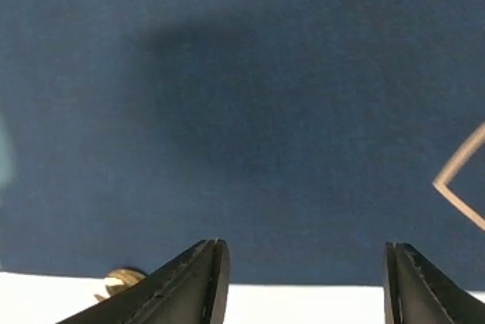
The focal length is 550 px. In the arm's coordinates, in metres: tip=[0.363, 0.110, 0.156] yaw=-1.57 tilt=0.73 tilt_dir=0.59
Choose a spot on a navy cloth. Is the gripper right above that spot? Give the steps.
Navy cloth: pixel (248, 48)
Going straight down, the gripper lands at: (439, 154)
Error right in the picture ≈ -0.104 m
Error up in the picture ≈ 0.048 m
Picture right, in the arm's axes = (cos(yaw), sin(yaw)) = (cos(-1.57), sin(-1.57)) = (0.001, -1.000)
Picture up, in the arm's axes = (-sin(yaw), cos(yaw)) = (1.000, 0.001)
Move = error right * picture right + error up * picture up = -0.104 * (0.001, -1.000) + 0.048 * (1.000, 0.001) = (0.048, 0.104) m
New position = tip + move = (0.363, 0.110) + (0.048, 0.104) = (0.411, 0.214) m
Length of the move = sqrt(0.048^2 + 0.104^2) = 0.115 m
Lined up (within 0.02 m)? 0.115 >= 0.02, so no
